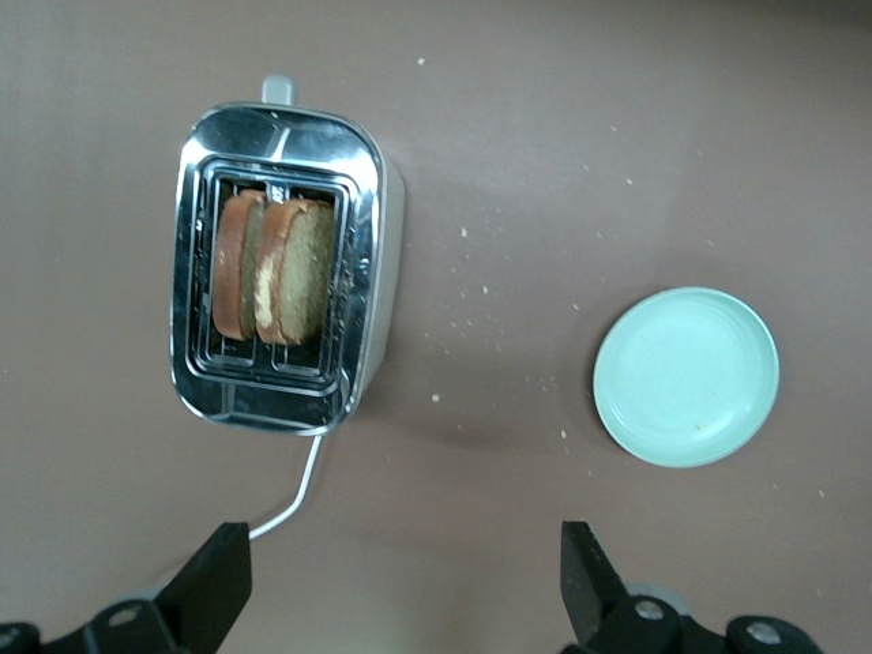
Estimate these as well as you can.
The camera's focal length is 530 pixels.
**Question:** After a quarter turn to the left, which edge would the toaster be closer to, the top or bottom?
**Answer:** Bottom.

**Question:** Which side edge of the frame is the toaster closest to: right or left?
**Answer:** Left.

